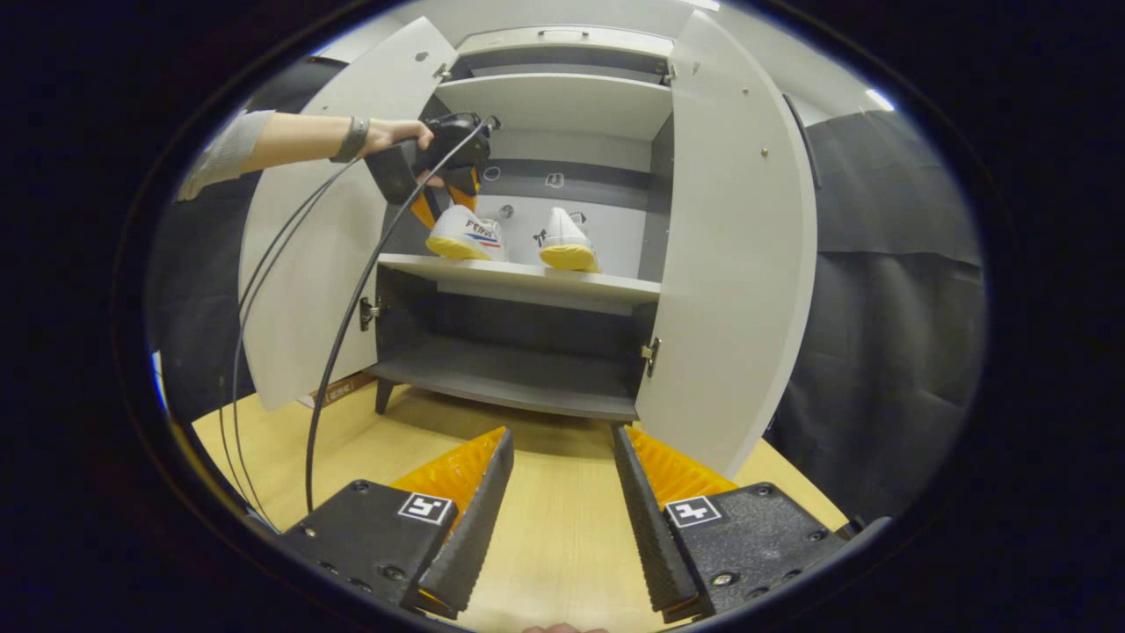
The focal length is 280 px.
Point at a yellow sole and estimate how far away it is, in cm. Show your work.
Location: (572, 258)
Endpoints: (539, 254), (595, 259)
Apparent size = √((595 − 539)² + (259 − 254)²) = 56 px
Actual size ≈ 7.0 cm
Distance = focal length × actual size ÷ apparent size = 280 × 7.0 ÷ 56 = 35.0 cm
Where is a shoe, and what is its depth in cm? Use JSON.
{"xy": [462, 238], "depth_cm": 33.7}
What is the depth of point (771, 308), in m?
0.143
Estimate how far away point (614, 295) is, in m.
0.475
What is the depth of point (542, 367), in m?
0.512
